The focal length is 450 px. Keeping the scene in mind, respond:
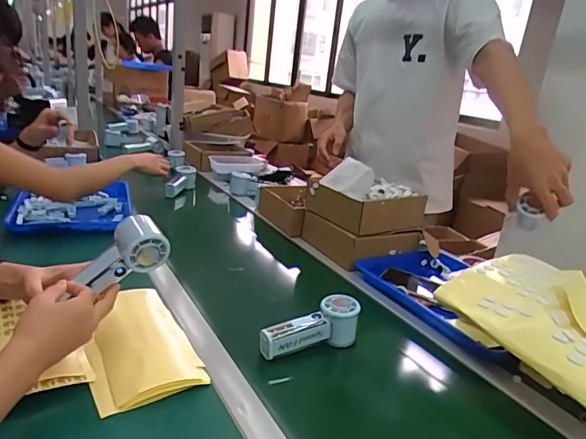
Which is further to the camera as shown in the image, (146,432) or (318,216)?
(318,216)

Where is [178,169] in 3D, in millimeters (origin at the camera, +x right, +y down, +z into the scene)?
(-330, -143, 1295)

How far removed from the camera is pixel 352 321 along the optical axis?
25.37 inches

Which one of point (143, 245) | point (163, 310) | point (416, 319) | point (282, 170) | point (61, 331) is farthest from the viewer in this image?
point (282, 170)

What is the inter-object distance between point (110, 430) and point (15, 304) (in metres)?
0.261

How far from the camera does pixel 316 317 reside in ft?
2.106

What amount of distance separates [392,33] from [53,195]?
88.8 centimetres

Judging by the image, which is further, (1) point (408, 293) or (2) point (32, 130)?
(2) point (32, 130)

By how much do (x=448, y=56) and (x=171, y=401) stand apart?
0.984m

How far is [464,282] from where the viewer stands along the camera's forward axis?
665 mm

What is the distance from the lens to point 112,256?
577 millimetres

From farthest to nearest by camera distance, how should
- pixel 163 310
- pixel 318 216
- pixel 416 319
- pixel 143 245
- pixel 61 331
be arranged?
1. pixel 318 216
2. pixel 416 319
3. pixel 163 310
4. pixel 143 245
5. pixel 61 331

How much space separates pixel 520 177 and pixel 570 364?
1.119 feet

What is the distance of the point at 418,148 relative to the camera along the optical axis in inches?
43.75

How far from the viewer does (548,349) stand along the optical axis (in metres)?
0.521

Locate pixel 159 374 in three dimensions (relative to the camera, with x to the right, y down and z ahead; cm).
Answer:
(-15.7, 18.1, 52.5)

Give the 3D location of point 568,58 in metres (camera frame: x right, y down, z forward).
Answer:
(0.519, -0.304, 0.844)

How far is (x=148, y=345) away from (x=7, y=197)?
0.711 meters

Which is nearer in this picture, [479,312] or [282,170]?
[479,312]

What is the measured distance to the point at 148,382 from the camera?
50.9 centimetres

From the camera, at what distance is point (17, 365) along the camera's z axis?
1.498 feet

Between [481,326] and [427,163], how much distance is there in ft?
2.093

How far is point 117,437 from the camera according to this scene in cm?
47.8
